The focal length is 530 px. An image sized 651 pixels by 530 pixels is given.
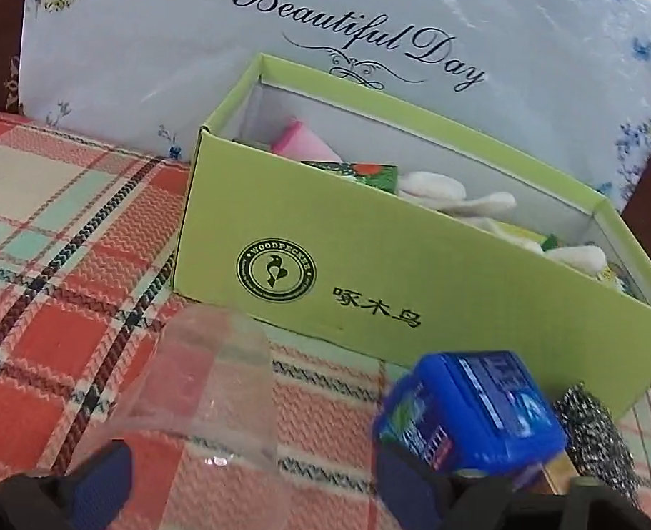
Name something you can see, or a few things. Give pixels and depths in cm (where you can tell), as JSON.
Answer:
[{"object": "clear plastic cup", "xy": [219, 408]}, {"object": "floral board", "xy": [333, 14], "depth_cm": 32.9}, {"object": "blue box", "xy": [472, 411], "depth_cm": 18.8}, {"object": "open light-green box", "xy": [404, 272], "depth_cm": 24.0}]

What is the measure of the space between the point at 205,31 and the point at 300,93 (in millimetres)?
79

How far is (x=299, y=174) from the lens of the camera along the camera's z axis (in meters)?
0.216

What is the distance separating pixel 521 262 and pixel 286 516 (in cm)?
14.8

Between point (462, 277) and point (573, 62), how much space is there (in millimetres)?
214

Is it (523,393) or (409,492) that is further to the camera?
(523,393)

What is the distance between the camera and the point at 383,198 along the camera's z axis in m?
0.219

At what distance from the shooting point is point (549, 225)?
39.1 cm

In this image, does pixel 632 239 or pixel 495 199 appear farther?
pixel 632 239

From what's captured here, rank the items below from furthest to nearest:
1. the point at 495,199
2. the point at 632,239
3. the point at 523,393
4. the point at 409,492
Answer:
1. the point at 632,239
2. the point at 495,199
3. the point at 523,393
4. the point at 409,492

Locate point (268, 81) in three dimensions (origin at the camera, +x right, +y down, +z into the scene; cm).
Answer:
(-3.6, -12.6, 34.8)

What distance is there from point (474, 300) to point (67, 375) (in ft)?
0.611

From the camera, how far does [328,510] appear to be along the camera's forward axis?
0.193m

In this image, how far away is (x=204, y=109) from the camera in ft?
1.216

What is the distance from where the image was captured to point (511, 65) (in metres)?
0.339

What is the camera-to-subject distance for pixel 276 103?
35.6 centimetres

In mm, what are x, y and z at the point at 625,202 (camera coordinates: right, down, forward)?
(248, -56, 386)

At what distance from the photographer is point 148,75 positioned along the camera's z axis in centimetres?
35.6
